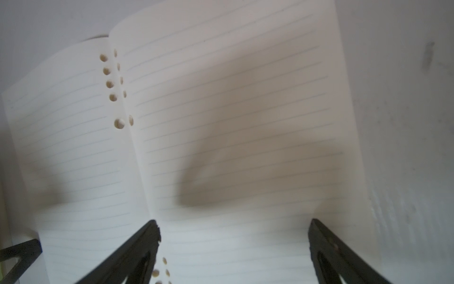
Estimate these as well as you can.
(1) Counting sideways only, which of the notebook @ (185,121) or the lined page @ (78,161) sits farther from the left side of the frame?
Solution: the notebook
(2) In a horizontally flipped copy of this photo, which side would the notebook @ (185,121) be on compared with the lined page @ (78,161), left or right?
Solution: left
